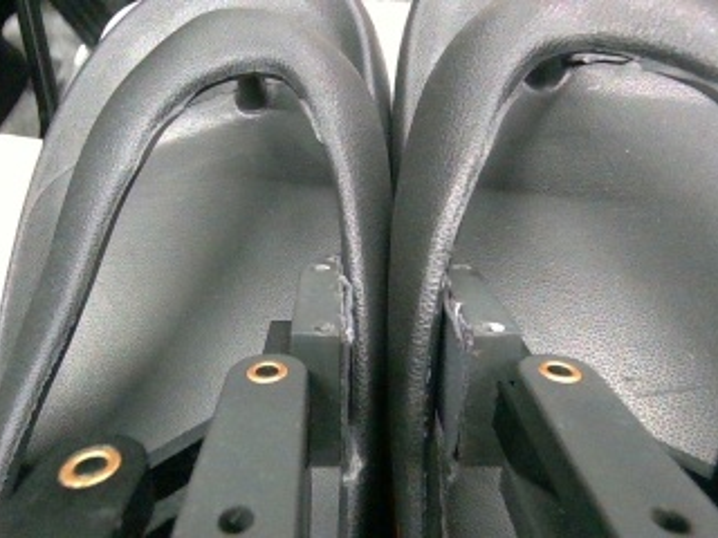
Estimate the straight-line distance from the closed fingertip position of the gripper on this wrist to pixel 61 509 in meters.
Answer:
0.074

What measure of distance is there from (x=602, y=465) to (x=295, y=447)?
3.5cm

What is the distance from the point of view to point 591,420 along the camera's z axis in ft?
0.205

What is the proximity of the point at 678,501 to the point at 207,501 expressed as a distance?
0.049 m

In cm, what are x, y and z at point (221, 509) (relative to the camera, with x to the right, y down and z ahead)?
(-1.4, 2.5, 4.9)

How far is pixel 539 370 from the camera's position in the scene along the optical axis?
0.072 meters

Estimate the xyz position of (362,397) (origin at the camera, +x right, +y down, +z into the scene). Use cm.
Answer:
(0.1, 2.4, 9.1)

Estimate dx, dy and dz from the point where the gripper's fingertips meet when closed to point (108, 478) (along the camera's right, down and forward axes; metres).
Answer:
(-0.035, 0.018, -0.057)

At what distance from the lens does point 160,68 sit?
107mm

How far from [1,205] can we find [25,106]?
3.425 ft

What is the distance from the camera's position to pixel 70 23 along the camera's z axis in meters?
1.272

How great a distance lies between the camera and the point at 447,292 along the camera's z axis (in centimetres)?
9.0

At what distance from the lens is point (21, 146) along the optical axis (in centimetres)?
41.4

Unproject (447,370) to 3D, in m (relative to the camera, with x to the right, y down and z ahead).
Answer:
(0.015, 0.018, 0.086)

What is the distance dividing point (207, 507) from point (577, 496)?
0.131 ft

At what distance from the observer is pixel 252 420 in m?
0.062

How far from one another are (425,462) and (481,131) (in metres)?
0.062

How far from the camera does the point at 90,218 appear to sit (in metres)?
0.111

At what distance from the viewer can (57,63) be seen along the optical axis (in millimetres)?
1287
